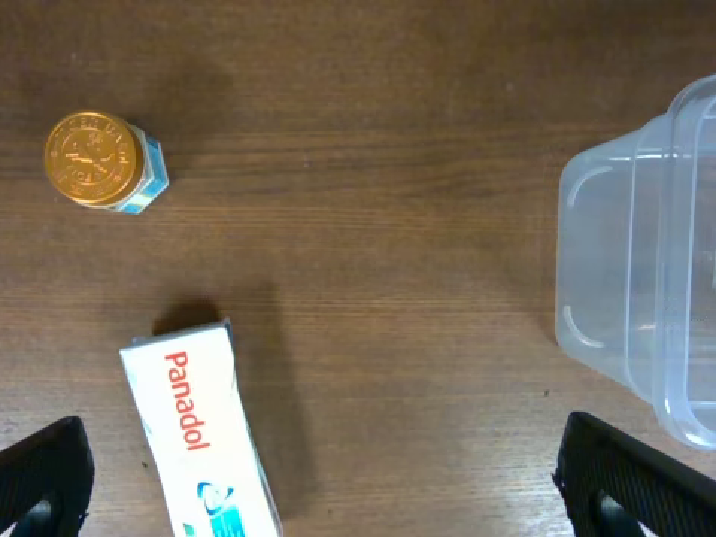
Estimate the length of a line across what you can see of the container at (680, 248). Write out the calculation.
Physical size ≈ 12.4 cm
Opposite edges: (680, 93), (680, 439)
Size in pixels = 439 - 93 = 346 px
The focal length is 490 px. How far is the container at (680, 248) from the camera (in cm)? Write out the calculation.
Depth = focal length * physical size / size in pixels = 490 * 12.4 / 346 = 17.6 cm
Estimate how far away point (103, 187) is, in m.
0.20
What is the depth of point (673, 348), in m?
0.17
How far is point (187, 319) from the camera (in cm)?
25.6
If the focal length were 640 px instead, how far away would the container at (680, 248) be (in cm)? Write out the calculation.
Depth = focal length * physical size / size in pixels = 640 * 12.4 / 346 = 22.9 cm
